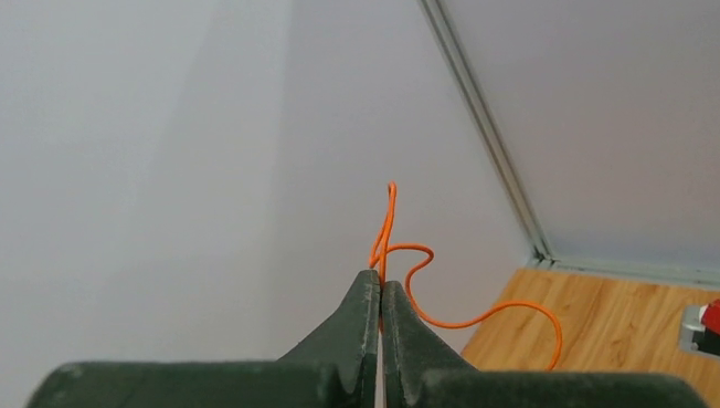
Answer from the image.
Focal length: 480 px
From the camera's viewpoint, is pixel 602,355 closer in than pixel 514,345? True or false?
True.

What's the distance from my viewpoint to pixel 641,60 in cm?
67.8

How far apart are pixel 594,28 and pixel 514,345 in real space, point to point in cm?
54.5

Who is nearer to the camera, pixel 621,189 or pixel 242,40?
pixel 242,40

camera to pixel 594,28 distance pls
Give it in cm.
69.3

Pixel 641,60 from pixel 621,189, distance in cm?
24.2

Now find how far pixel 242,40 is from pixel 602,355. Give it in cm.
71.9

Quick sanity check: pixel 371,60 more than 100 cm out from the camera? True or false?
False.

